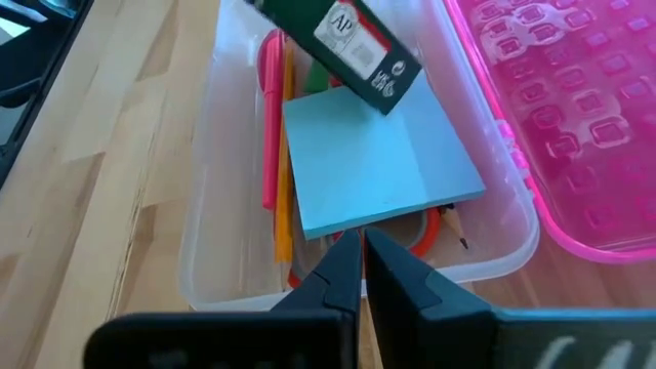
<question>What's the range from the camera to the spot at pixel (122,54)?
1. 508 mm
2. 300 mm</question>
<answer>2</answer>
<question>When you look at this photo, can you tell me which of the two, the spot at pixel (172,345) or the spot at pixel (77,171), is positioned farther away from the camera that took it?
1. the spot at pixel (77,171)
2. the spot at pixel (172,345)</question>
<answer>1</answer>
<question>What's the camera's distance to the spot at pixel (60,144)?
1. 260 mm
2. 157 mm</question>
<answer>1</answer>
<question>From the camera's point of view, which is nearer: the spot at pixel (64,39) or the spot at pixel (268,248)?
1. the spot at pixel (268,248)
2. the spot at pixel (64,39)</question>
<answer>1</answer>
